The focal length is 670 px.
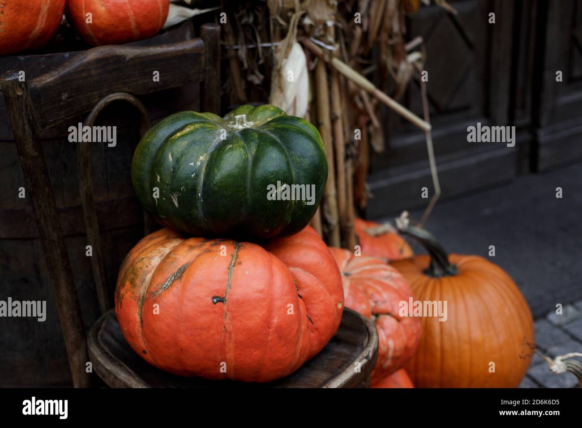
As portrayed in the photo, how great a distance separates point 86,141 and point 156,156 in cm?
23

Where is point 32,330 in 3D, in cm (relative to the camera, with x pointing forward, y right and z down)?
(203, -79, 35)

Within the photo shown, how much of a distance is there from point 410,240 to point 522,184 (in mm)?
1122

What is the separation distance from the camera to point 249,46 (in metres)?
2.48

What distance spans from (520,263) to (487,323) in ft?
4.14

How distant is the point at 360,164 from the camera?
10.2 feet

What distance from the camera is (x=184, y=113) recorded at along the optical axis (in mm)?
1832

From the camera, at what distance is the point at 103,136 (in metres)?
1.94

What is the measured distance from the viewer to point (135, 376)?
1.69 metres

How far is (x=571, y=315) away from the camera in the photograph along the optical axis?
3.29m

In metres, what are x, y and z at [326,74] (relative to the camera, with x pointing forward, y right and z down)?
(2.67, 0.14, -0.56)

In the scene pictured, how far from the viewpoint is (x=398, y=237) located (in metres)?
3.35

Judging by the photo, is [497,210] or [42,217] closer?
[42,217]

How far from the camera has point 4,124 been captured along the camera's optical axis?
184cm

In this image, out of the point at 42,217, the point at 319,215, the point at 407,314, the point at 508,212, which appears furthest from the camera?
the point at 508,212

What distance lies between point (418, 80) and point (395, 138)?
1.21ft

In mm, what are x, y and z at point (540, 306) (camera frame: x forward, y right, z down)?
(3326, 1241, 458)

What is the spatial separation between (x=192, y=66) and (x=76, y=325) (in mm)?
839

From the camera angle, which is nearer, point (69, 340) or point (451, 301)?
point (69, 340)

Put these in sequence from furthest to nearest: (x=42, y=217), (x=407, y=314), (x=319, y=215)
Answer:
(x=319, y=215) → (x=407, y=314) → (x=42, y=217)

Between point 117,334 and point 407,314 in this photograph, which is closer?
point 117,334

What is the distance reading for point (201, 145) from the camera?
1680 mm
